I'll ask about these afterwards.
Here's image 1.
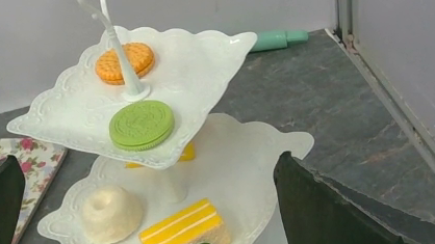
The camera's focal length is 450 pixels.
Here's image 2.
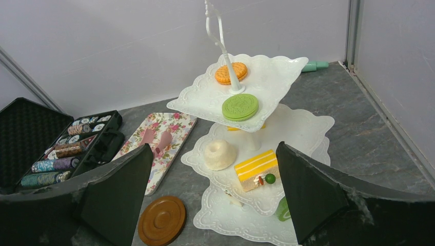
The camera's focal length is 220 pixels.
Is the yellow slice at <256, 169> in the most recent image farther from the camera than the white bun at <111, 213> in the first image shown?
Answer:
No
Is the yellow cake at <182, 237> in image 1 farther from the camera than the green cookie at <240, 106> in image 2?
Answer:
Yes
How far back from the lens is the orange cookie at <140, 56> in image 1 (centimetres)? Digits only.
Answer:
36.4
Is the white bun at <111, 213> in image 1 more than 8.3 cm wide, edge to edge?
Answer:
No
